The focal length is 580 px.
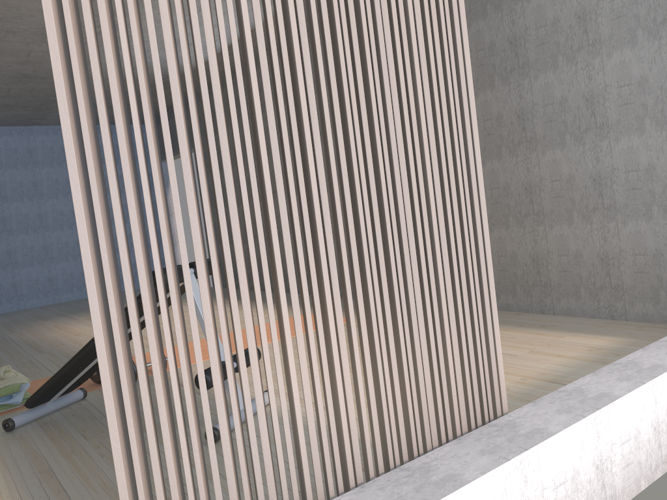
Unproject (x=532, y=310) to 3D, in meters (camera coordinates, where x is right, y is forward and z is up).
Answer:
(1.42, 4.11, -0.43)

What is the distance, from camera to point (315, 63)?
136 centimetres

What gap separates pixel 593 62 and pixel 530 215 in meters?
1.05

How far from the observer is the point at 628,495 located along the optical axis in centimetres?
170

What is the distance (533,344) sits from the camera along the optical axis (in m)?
3.32

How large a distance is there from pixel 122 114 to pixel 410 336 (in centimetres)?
88

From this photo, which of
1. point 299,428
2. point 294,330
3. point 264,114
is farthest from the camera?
point 264,114

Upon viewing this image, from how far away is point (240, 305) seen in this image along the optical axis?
6.36 meters

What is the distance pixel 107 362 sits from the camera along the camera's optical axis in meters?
1.04

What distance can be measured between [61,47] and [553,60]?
134 inches

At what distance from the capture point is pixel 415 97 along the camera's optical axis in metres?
1.53

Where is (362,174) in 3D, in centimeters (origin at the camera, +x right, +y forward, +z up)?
(7, 140, 18)

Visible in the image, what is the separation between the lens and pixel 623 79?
11.1 feet

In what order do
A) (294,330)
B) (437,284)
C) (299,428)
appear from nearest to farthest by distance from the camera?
(299,428)
(437,284)
(294,330)

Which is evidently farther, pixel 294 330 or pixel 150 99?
pixel 294 330

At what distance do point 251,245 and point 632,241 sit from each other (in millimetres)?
2992

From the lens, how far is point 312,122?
132 cm

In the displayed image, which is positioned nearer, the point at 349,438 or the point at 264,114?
the point at 349,438

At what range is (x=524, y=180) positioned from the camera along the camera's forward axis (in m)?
4.01

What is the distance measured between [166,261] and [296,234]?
30 cm

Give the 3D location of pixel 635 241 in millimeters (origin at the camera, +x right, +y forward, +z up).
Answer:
(1806, 3456, 49)

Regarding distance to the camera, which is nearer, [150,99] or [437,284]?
[150,99]

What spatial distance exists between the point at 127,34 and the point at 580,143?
10.5 feet
